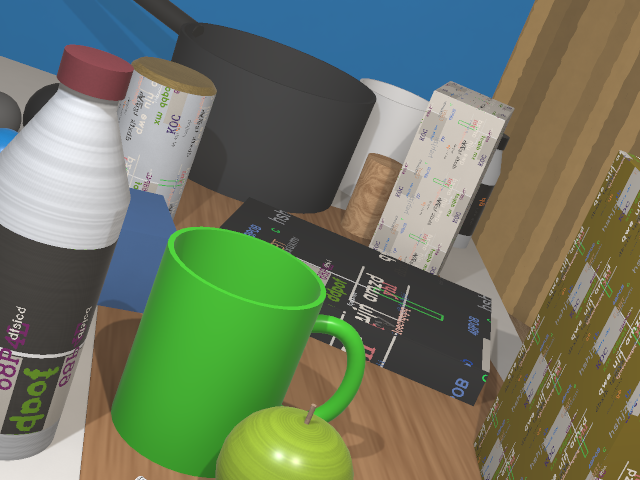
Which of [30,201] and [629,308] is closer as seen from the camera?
[30,201]

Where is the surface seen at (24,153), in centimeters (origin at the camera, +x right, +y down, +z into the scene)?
(-12.5, -3.6, 41.7)

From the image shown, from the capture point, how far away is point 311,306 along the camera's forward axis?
488mm

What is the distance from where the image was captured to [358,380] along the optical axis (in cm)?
52.7

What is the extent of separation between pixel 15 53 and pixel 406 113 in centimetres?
49.2

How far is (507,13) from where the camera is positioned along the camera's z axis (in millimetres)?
1177

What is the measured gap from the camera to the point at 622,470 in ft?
1.495

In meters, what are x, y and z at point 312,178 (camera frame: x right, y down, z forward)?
(-0.007, -0.057, 0.918)

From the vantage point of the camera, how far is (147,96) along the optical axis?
0.711 meters

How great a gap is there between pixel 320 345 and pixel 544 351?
0.575 feet

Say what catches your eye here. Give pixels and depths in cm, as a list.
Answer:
- pot (269, 118): 87.4 cm
- box (441, 176): 82.7 cm

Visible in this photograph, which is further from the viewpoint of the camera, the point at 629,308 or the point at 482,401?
the point at 482,401

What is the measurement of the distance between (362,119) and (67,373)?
1.723 ft

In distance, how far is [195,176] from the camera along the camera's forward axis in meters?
0.904

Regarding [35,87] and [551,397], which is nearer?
[551,397]

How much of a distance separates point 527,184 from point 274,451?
10.138ft

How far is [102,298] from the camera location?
2.053 feet

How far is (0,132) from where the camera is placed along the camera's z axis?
2.381 ft
